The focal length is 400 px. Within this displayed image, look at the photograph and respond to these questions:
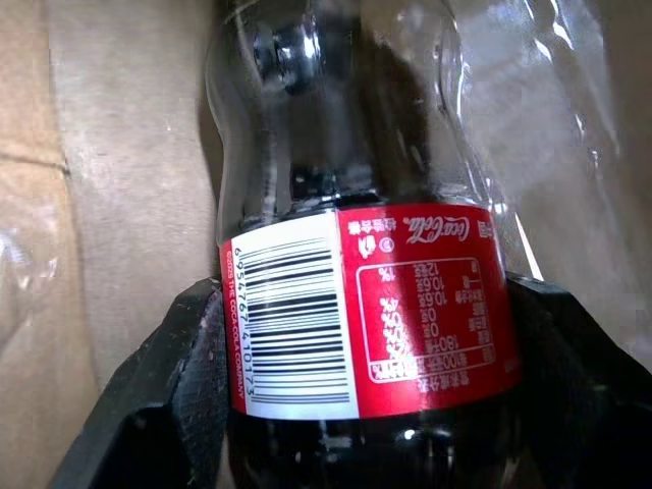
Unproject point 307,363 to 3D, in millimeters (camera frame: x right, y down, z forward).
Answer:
(-3, 20, 68)

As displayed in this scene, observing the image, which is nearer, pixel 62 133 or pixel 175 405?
pixel 175 405

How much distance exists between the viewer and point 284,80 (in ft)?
0.27

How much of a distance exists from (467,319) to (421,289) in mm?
11

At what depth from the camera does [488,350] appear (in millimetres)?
72

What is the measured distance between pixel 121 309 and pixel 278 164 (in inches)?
2.04

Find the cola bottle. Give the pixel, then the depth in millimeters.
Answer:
[356,204], 73 millimeters

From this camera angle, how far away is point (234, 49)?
89 millimetres

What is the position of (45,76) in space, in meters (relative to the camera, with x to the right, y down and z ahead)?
(-0.070, -0.043, 0.100)

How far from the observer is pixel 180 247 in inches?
4.17

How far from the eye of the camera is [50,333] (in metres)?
0.09

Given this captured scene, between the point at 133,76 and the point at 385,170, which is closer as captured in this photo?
the point at 385,170

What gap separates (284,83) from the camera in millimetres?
82

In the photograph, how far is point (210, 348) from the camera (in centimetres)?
7.5

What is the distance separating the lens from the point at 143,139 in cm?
10.9

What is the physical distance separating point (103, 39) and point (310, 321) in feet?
0.33

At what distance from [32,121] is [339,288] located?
0.09 metres

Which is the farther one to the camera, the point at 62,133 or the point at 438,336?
the point at 62,133
